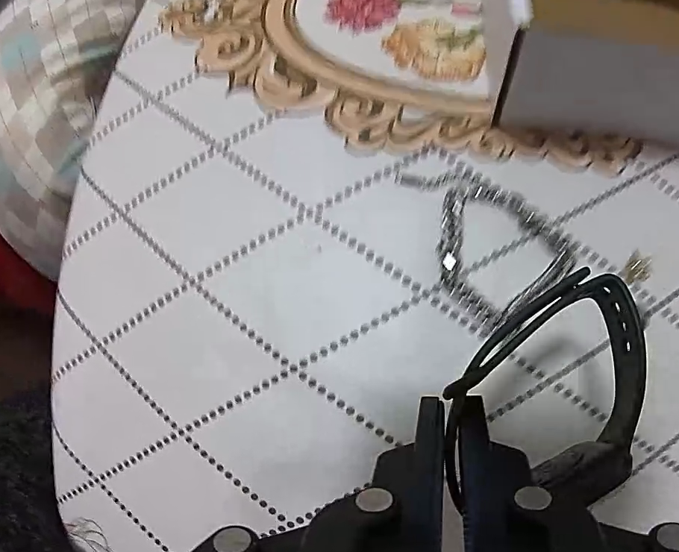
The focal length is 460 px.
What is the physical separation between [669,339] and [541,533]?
0.156 meters

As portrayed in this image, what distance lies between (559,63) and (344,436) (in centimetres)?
17.3

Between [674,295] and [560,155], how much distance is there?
0.087m

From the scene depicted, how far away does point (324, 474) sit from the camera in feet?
0.588

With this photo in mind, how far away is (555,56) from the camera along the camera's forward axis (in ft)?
0.473

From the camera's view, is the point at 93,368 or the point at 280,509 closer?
the point at 280,509

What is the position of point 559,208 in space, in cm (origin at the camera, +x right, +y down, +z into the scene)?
(9.7, -3.1, 18.7)

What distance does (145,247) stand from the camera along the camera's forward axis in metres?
0.217

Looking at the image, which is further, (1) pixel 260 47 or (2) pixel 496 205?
(1) pixel 260 47

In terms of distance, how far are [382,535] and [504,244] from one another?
5.82 inches

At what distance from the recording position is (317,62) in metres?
0.226

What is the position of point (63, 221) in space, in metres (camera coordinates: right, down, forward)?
(-0.200, -0.039, 0.283)

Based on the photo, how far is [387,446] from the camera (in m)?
0.178

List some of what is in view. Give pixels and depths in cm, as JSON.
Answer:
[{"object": "white box", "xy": [652, 29], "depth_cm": 19.8}]

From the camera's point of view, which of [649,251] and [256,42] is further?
[256,42]

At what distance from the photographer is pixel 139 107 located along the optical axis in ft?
0.788

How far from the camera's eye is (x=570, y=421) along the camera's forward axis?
6.55 inches

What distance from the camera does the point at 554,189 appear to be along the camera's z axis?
0.190 m
